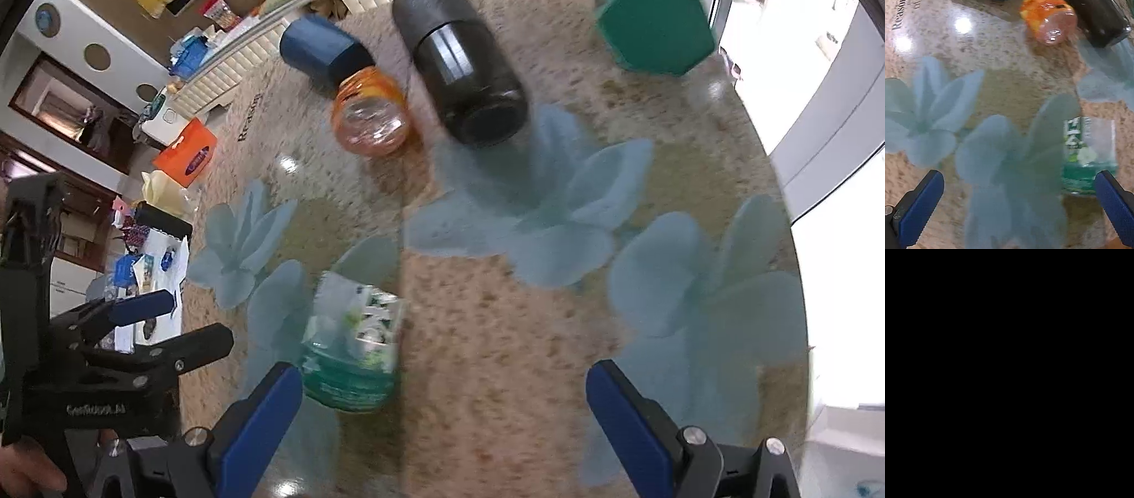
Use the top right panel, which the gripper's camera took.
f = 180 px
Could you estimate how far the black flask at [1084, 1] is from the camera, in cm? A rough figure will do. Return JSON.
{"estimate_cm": 19}

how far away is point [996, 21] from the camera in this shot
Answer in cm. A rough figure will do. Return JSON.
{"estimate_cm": 24}

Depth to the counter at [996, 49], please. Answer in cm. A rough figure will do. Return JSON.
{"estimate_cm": 23}

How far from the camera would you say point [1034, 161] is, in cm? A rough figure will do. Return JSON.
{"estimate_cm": 21}

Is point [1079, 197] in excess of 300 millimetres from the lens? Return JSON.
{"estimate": false}

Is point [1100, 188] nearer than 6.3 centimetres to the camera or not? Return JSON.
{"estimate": false}

